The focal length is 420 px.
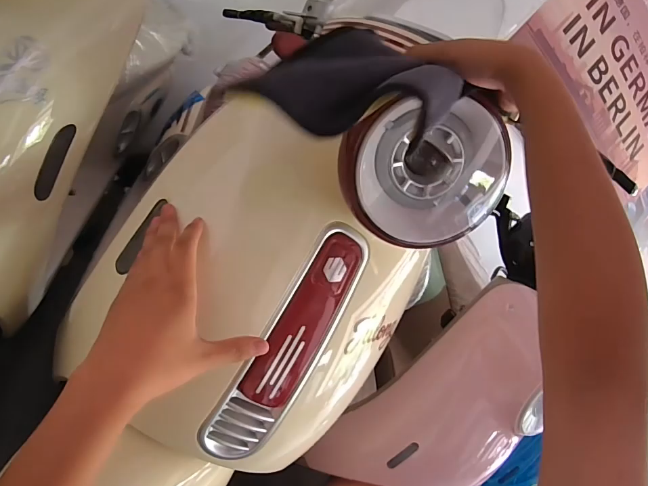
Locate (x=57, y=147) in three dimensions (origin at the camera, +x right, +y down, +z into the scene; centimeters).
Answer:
(-28.0, -11.2, 37.4)

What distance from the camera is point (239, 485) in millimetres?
889

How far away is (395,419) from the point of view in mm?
730

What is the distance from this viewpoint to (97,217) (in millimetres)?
1012

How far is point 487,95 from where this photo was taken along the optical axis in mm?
340

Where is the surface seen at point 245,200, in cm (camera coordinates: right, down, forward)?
(-8.8, -4.9, 46.9)

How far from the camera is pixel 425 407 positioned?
0.719 m

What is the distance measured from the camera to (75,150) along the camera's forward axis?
406mm

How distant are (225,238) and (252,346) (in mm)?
156

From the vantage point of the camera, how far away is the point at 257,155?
0.467m

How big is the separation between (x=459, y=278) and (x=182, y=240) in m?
1.227

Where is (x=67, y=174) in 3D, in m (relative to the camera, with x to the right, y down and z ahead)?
(-0.291, -0.087, 0.411)

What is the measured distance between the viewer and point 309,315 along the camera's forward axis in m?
0.413

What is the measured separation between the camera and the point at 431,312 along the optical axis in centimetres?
138.9
